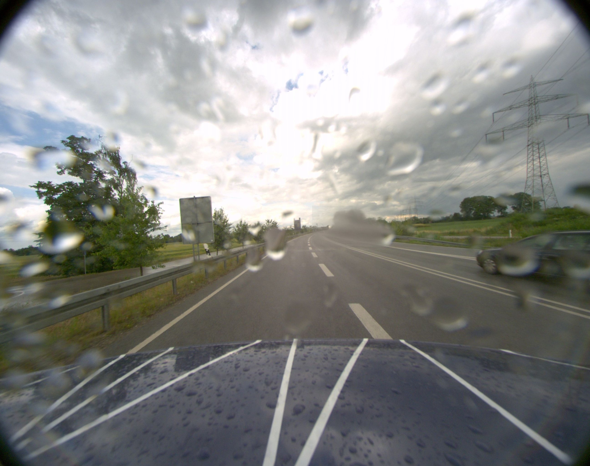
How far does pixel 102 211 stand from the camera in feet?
86.7

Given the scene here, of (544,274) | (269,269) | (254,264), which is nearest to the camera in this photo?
(544,274)

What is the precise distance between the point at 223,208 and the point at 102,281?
1227cm

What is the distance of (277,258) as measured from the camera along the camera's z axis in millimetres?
13835

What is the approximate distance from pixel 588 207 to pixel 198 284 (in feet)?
181

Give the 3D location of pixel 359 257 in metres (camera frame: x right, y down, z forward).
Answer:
(4.17, 1.44, 13.53)

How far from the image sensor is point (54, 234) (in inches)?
951

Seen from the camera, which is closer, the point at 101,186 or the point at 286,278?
the point at 286,278

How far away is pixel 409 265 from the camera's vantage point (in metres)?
10.1

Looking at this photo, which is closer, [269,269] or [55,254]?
[269,269]

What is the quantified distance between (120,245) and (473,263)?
688 inches

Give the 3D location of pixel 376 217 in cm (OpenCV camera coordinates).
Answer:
(2088, -463, 5357)

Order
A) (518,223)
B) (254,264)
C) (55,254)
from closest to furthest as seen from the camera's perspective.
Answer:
1. (254,264)
2. (55,254)
3. (518,223)

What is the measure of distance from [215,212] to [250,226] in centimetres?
1080

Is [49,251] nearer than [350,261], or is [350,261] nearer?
[350,261]

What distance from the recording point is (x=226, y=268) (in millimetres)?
10730

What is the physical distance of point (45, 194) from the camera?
25.3 metres

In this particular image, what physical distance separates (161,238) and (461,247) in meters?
23.1

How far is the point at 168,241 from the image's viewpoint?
41.9 feet

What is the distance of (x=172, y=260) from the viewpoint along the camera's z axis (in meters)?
34.1

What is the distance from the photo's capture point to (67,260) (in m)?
23.6

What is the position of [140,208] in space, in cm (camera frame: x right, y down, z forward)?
(-840, -142, 1115)

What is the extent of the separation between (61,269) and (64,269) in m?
0.62
